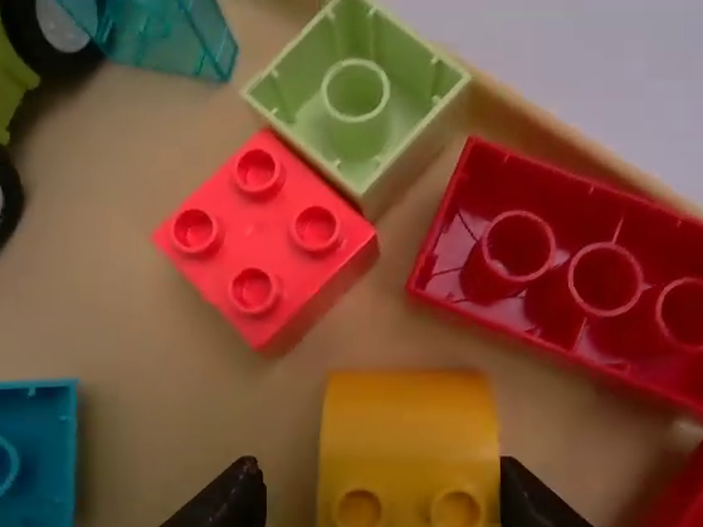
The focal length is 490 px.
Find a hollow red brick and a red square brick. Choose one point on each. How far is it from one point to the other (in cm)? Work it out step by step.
Hollow red brick: pixel (589, 278), depth ~ 9.4 cm
Red square brick: pixel (263, 240), depth ~ 9.2 cm
Gap in the image plane ~ 6.2 cm
Depth gap = 9.4 - 9.2 = 0.2 cm
Straight-line distance = sqrt(gap in the image plane**2 + depth gap**2) = sqrt(6.2**2 + 0.2**2) = 6.2 cm
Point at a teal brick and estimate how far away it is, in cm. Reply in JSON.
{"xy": [16, 472], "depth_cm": 9.3}
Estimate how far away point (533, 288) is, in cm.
9.6
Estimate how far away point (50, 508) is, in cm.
9.6
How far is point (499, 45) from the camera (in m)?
0.119
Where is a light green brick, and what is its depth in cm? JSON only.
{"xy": [356, 102], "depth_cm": 10.2}
